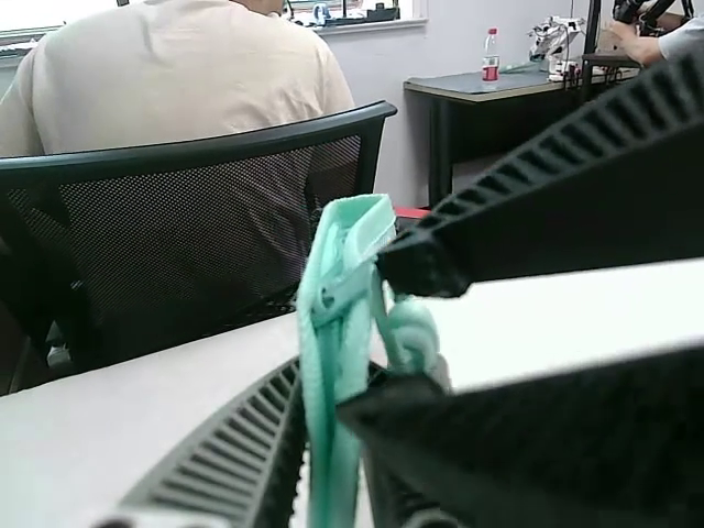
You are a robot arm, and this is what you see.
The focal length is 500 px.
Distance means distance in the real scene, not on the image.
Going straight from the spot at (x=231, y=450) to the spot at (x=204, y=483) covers 0.7 cm.
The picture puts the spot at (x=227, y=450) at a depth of 8.6 cm.
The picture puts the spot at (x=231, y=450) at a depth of 8.6 cm.
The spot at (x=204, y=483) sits 8.0 cm from the camera.
